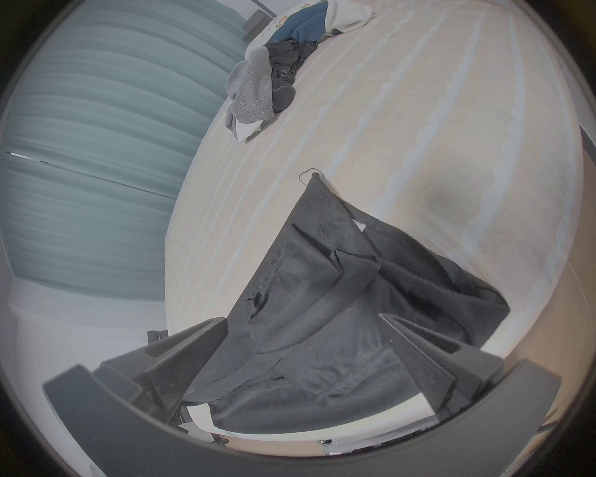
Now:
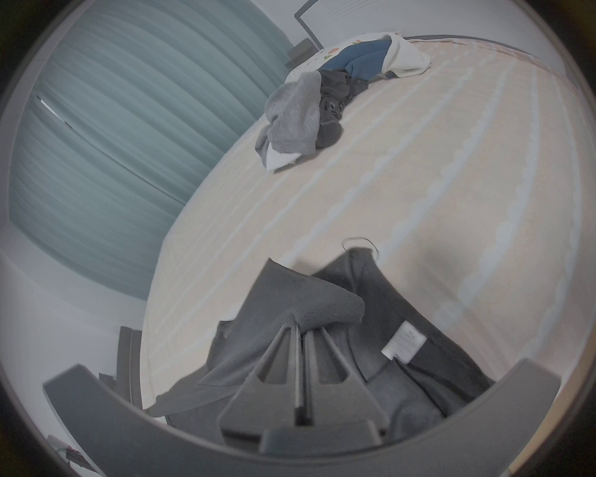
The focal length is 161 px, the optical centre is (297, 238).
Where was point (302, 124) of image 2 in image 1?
[257, 95]
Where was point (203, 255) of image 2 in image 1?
[203, 229]
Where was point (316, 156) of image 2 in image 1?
[276, 119]
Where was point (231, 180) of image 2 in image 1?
[213, 161]
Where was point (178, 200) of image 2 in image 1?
[169, 196]
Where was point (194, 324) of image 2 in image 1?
[206, 286]
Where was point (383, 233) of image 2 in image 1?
[326, 161]
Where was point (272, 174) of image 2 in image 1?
[244, 143]
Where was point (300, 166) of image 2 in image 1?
[265, 131]
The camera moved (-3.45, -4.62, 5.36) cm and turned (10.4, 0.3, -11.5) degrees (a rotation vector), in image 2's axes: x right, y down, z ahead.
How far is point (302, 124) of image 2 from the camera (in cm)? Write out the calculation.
In image 1: (257, 95)
Lens distortion: too large to triangulate
Depth by eye ≈ 23.0 cm
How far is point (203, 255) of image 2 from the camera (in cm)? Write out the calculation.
In image 1: (203, 229)
Lens distortion: too large to triangulate
Depth by eye ≈ 37.6 cm
